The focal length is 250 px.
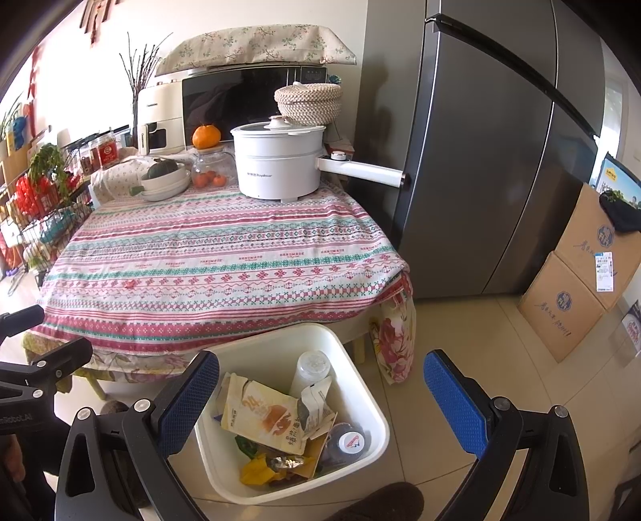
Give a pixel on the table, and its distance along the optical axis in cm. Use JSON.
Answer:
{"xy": [224, 256], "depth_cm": 40.4}

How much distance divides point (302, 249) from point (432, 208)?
12.99 inches

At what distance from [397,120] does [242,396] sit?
691 mm

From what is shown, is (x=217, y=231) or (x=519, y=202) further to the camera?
(x=519, y=202)

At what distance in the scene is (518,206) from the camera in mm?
529

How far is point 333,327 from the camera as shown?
1.339ft

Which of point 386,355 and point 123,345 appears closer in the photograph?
point 123,345

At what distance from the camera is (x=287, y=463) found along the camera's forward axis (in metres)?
0.310

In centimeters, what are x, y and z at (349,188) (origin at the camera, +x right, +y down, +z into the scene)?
(10.0, -35.1, 87.7)

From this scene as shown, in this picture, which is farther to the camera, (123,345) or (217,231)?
(217,231)

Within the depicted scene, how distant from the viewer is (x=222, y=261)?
0.391 m

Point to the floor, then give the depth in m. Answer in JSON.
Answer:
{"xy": [460, 329], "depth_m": 0.700}

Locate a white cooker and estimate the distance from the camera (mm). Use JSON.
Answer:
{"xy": [278, 160], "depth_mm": 481}

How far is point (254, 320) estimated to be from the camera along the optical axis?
31.8 centimetres

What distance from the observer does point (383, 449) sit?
0.231 meters

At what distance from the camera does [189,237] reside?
446mm

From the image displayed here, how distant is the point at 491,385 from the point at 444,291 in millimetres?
339

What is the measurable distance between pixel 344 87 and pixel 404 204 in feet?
2.158

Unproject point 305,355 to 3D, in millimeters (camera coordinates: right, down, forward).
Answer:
(-26, 115, 375)

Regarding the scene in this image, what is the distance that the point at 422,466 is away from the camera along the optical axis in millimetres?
404

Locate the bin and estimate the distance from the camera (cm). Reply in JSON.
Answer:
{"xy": [360, 385], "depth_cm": 29.5}
